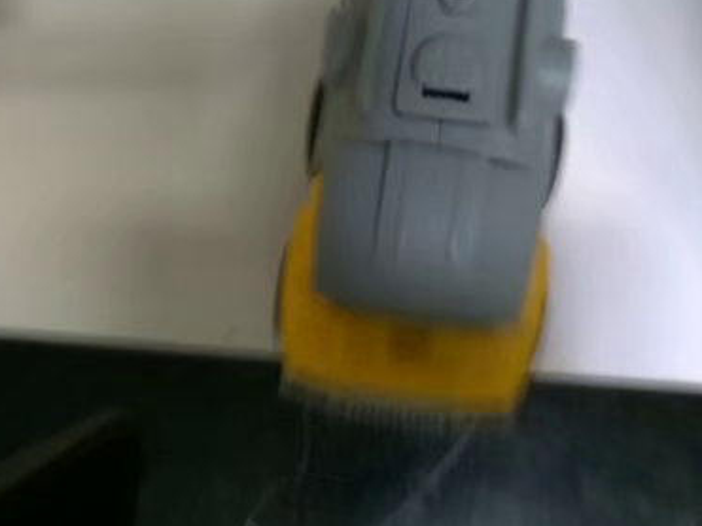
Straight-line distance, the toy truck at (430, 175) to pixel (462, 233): 11 mm.
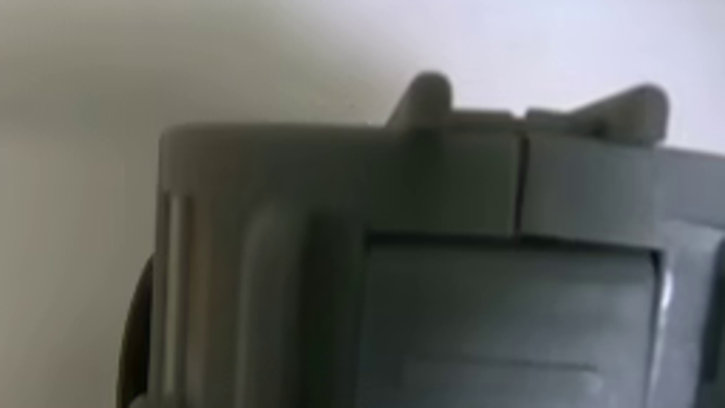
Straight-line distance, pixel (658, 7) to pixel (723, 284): 124 mm.
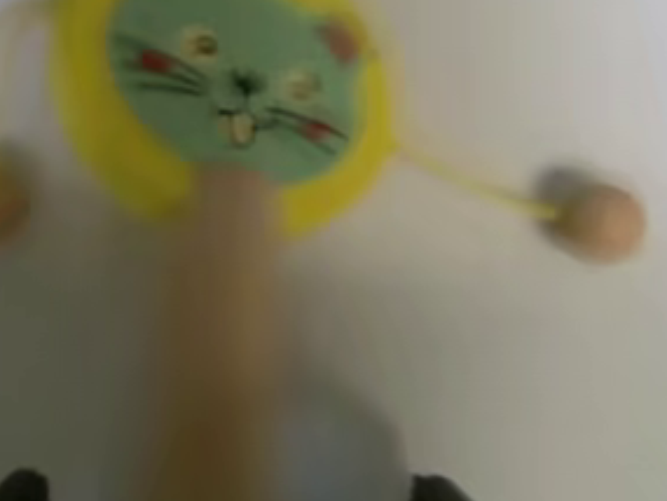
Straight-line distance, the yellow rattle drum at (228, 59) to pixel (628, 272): 74 mm.
